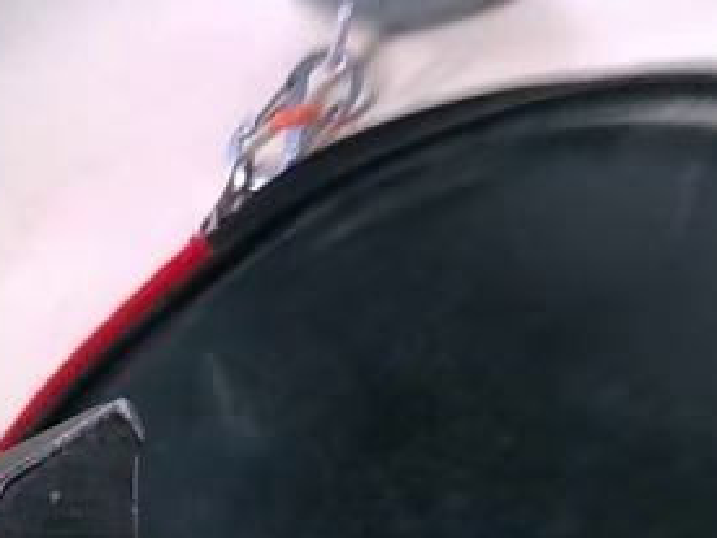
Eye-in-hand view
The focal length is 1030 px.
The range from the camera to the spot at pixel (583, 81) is 0.195 meters.
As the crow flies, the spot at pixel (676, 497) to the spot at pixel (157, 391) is 0.083 meters.
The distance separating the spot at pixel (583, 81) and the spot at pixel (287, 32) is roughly 0.068 meters.
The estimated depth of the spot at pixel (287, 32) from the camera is 0.227 meters.
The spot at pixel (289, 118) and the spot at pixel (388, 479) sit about 0.086 meters from each other.
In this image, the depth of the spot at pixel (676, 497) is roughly 0.152 meters.
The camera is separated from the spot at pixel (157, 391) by 0.168 meters.
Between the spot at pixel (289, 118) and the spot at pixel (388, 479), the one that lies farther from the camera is the spot at pixel (289, 118).
